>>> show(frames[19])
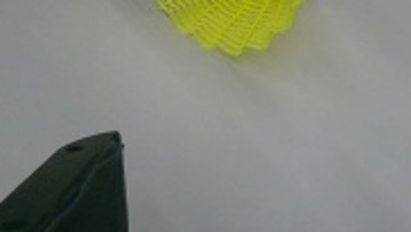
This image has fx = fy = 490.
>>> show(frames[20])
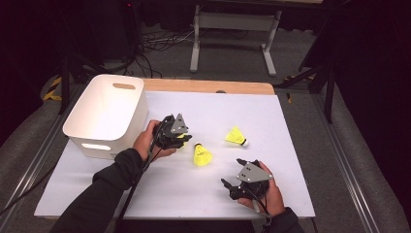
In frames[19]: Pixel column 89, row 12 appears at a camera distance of 182 millimeters.
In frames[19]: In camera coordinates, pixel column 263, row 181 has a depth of 149 millimeters.
